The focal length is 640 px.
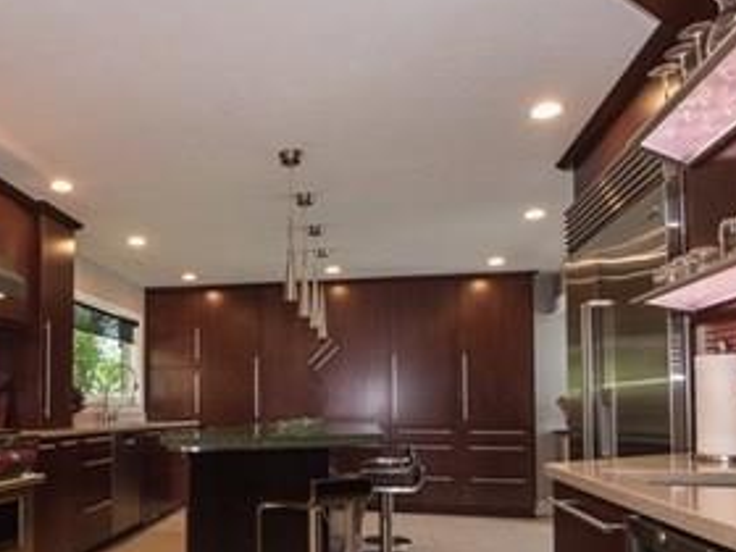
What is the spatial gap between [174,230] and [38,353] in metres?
1.50

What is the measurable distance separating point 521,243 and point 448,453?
2.22 meters

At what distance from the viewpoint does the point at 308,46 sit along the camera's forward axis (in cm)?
263

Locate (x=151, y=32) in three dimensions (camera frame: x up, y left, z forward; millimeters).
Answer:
(878, 820, 2412)

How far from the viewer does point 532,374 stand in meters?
6.85

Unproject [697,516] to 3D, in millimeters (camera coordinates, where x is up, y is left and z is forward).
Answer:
(-365, -467, 1033)

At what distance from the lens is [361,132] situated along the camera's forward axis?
3.47m

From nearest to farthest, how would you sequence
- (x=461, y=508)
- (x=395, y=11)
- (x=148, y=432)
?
(x=395, y=11), (x=148, y=432), (x=461, y=508)

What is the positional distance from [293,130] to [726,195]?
6.00 ft

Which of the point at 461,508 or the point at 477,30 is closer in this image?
the point at 477,30

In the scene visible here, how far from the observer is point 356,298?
706cm

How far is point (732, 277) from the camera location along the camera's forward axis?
6.50 ft

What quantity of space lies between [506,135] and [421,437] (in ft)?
12.8

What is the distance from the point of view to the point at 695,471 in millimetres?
1789

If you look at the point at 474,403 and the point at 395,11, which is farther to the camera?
the point at 474,403

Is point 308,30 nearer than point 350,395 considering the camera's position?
Yes

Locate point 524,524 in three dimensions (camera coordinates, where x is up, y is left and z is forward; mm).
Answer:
(-2358, -1392, 6170)

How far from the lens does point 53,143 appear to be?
3234 mm

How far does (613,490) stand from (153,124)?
2.63 metres

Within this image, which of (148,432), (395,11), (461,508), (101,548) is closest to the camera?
(395,11)

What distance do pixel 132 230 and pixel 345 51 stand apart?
280 centimetres

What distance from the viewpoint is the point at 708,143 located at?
2.49 meters

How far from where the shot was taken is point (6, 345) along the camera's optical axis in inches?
156
